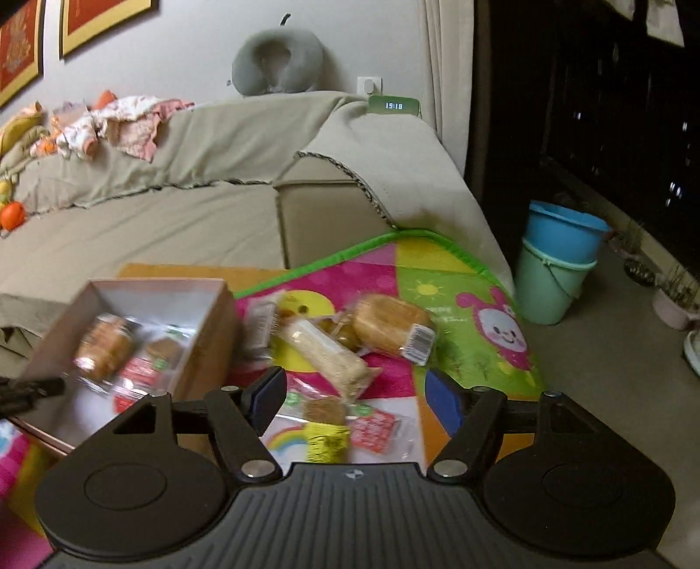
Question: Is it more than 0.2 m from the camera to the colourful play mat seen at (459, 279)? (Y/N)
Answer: Y

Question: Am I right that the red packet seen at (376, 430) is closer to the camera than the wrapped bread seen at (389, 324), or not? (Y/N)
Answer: Y

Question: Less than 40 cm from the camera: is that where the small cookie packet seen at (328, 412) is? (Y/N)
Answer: Y

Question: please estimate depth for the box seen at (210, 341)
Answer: Approximately 25.5 cm.

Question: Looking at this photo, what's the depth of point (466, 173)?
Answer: Estimated at 69.3 cm.

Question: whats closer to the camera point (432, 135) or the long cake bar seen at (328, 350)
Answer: The long cake bar seen at (328, 350) sits closer.

